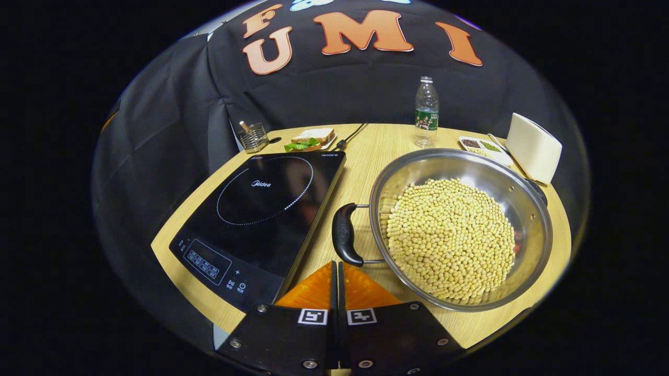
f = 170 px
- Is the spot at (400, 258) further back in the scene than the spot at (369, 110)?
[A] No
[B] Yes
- [A]
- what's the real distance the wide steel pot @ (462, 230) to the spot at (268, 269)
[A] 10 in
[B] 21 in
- [A]
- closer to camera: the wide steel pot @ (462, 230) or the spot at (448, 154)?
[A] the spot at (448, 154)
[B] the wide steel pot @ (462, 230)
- [B]
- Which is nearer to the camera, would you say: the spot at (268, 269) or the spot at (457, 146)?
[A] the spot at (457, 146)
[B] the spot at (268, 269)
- [B]
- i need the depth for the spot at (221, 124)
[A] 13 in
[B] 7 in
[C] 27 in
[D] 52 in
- [C]
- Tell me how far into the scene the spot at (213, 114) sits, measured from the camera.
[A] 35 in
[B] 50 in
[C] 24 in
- [C]
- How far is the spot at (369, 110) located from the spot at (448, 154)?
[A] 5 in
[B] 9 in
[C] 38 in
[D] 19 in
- [D]
